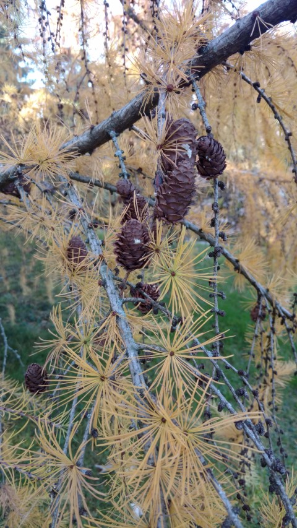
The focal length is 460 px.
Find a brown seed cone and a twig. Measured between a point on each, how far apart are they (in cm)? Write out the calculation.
Brown seed cone: pixel (176, 193), depth ~ 22.4 cm
Twig: pixel (119, 156), depth ~ 27.2 cm
Offset in the image plane ~ 4.2 cm
Depth offset = 27.2 - 22.4 = 4.8 cm
Straight-line distance = sqrt(offset in the image plane**2 + depth offset**2) = sqrt(4.2**2 + 4.8**2) = 6.4 cm
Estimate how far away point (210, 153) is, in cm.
24.7
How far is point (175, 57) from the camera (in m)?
0.25
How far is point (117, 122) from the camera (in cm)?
31.2
